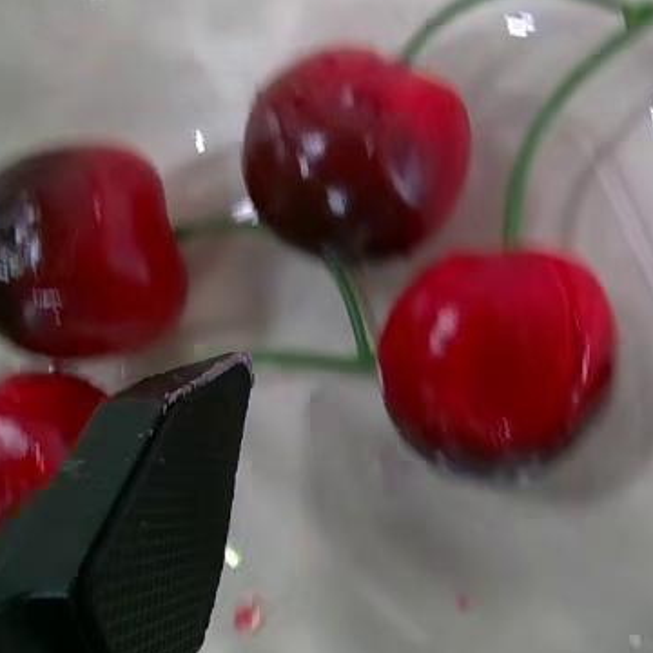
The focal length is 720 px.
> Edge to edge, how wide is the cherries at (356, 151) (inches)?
The cherries at (356, 151): about 1.2 inches.
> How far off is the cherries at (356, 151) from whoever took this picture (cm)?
Close to 9.4 centimeters.
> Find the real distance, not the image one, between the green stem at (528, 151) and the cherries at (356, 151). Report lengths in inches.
Close to 1.2 inches.
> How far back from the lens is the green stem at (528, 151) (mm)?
Around 109 millimeters.
